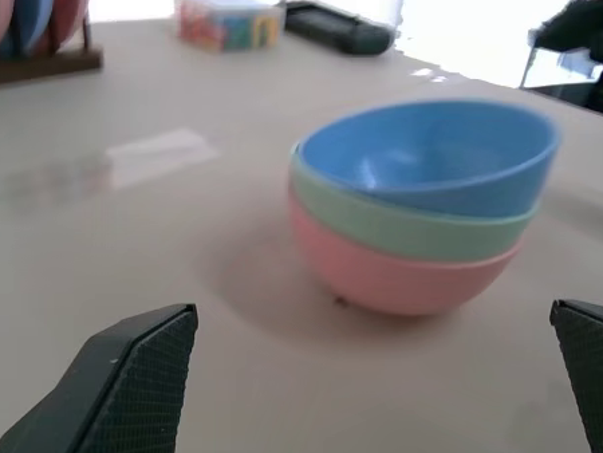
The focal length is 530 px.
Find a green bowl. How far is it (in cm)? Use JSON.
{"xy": [405, 225], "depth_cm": 23.5}
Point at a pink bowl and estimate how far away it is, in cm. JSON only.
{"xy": [398, 279], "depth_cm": 25.4}
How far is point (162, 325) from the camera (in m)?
0.088
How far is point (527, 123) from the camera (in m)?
0.296
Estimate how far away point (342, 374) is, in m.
0.248
